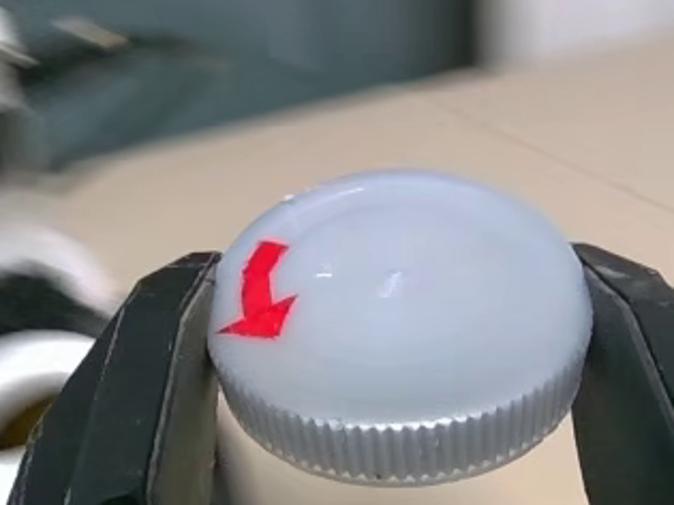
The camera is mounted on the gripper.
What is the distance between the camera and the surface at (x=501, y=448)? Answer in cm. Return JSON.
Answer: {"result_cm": 10}
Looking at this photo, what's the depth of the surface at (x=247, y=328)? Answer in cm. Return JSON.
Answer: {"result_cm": 11}
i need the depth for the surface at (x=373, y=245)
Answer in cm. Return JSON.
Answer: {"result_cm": 12}
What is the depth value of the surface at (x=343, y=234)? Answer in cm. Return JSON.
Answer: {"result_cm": 12}
